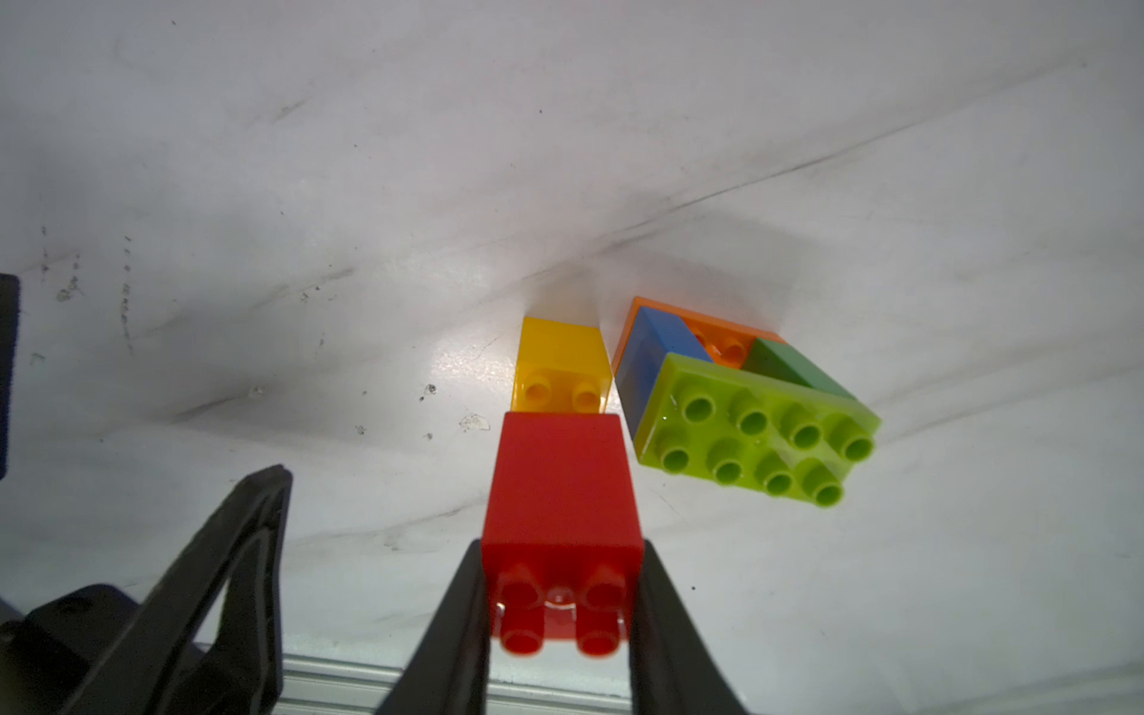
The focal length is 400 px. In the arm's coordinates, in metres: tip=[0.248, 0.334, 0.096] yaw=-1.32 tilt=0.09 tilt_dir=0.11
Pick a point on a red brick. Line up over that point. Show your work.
Red brick: at (561, 484)
Spot straight below the gripper: (561, 570)
Offset right in the picture ≈ 0.000 m
Offset up in the picture ≈ 0.026 m
Picture right, in the arm's axes = (cos(yaw), sin(yaw)) = (cos(-1.32), sin(-1.32)) = (0.248, -0.969)
Picture up, in the arm's axes = (-sin(yaw), cos(yaw)) = (0.969, 0.248)
Move = offset right × picture right + offset up × picture up = 0.000 × (0.248, -0.969) + 0.026 × (0.969, 0.248) = (0.025, 0.006) m
Goal = tip + move = (0.248, 0.334) + (0.025, 0.006) = (0.273, 0.340) m
Distance to move = √(0.025² + 0.006²) = 0.026 m
Lined up to begin with (within 0.02 m)? 0.026 ≥ 0.02, so no
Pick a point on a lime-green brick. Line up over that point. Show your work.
Lime-green brick: at (761, 427)
Spot straight below the gripper: (561, 570)
Offset right in the picture ≈ 0.055 m
Offset up in the picture ≈ 0.022 m
Picture right, in the arm's axes = (cos(yaw), sin(yaw)) = (cos(-1.32), sin(-1.32)) = (0.248, -0.969)
Picture up, in the arm's axes = (-sin(yaw), cos(yaw)) = (0.969, 0.248)
Move = offset right × picture right + offset up × picture up = 0.055 × (0.248, -0.969) + 0.022 × (0.969, 0.248) = (0.035, -0.048) m
Goal = tip + move = (0.248, 0.334) + (0.035, -0.048) = (0.283, 0.286) m
Distance to move = √(0.035² + (-0.048)²) = 0.059 m
Lined up to begin with (within 0.02 m)? 0.059 ≥ 0.02, so no
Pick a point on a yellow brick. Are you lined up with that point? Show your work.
Yellow brick: at (561, 364)
Spot straight below the gripper: (561, 570)
Offset right in the picture ≈ 0.000 m
Offset up in the picture ≈ 0.030 m
Picture right, in the arm's axes = (cos(yaw), sin(yaw)) = (cos(-1.32), sin(-1.32)) = (0.248, -0.969)
Picture up, in the arm's axes = (-sin(yaw), cos(yaw)) = (0.969, 0.248)
Move = offset right × picture right + offset up × picture up = 0.000 × (0.248, -0.969) + 0.030 × (0.969, 0.248) = (0.029, 0.007) m
Goal = tip + move = (0.248, 0.334) + (0.029, 0.007) = (0.277, 0.341) m
Distance to move = √(0.029² + 0.007²) = 0.030 m
Lined up (within 0.02 m)? 0.030 ≥ 0.02, so no
